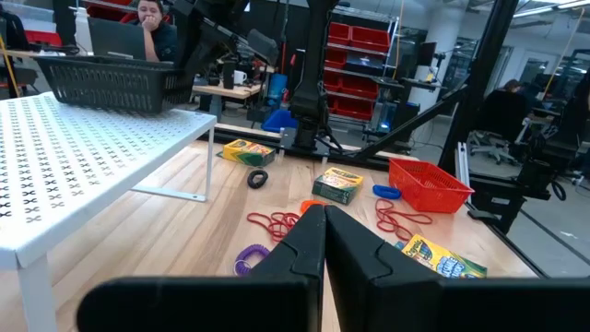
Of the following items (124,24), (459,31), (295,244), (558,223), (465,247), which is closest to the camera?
(295,244)

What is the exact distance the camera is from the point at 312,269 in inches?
2.45

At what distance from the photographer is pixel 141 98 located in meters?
0.347

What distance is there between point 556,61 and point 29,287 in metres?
5.421

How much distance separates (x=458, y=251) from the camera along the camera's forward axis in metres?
0.460

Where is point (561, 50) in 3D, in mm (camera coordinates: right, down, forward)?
(3466, -1552, 3878)

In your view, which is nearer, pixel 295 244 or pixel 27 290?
pixel 295 244

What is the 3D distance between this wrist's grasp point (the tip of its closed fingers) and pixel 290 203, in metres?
0.408

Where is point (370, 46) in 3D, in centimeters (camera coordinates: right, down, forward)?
(87.9, -147.8, 360.3)

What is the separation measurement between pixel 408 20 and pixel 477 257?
4408 millimetres

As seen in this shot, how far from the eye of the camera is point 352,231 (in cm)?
8.1

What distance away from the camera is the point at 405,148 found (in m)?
3.531

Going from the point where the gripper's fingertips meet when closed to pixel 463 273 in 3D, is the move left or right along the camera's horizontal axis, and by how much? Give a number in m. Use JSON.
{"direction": "right", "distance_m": 0.197}

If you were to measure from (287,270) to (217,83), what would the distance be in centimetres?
213.9

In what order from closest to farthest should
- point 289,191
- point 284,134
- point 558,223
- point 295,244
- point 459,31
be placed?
point 295,244 → point 289,191 → point 284,134 → point 558,223 → point 459,31

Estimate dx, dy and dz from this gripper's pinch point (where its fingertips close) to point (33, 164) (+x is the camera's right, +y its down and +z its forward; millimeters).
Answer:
(-201, -22, 105)

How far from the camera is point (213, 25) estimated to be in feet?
1.181

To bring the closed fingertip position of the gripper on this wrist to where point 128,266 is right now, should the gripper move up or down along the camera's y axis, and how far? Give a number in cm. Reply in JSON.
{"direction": "down", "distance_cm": 8.7}

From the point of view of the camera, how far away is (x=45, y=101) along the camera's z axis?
0.364 m

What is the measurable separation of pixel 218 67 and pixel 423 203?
6.186 ft

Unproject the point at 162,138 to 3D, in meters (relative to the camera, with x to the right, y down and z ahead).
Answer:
(-0.140, -0.031, 0.309)

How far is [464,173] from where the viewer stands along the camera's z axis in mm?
683

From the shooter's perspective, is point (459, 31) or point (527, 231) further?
point (459, 31)

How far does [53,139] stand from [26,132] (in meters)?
0.031

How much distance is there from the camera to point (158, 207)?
1.444 feet

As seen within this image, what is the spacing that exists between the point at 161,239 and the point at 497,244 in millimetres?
524

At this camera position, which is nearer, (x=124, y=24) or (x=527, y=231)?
(x=124, y=24)
